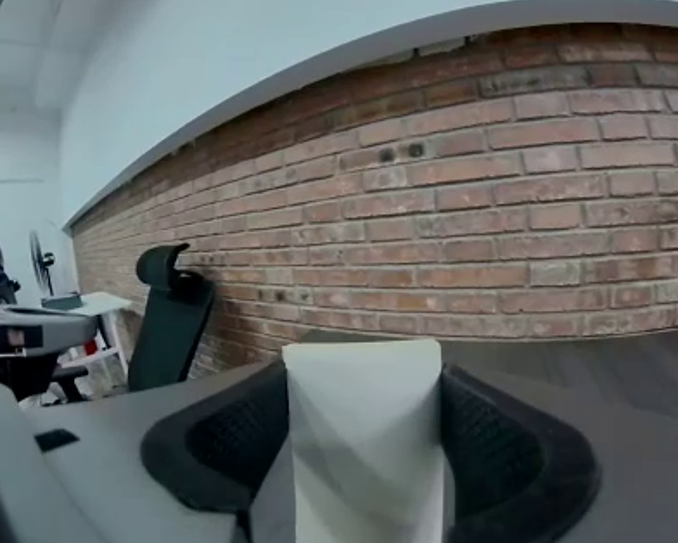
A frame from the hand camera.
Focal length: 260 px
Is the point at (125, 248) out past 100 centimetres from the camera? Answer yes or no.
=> Yes.
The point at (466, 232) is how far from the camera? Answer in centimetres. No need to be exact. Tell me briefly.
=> Measured from the camera, the point at (466, 232) is 51 centimetres away.
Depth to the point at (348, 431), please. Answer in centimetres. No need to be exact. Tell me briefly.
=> Measured from the camera, the point at (348, 431) is 8 centimetres away.
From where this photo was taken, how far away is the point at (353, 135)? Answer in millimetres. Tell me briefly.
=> In this image, the depth of the point at (353, 135) is roughly 586 millimetres.
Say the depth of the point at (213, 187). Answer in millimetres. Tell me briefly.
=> The point at (213, 187) has a depth from the camera of 883 millimetres.
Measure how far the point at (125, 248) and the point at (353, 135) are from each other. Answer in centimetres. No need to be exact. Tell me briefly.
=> Measured point to point, the point at (125, 248) and the point at (353, 135) are 170 centimetres apart.
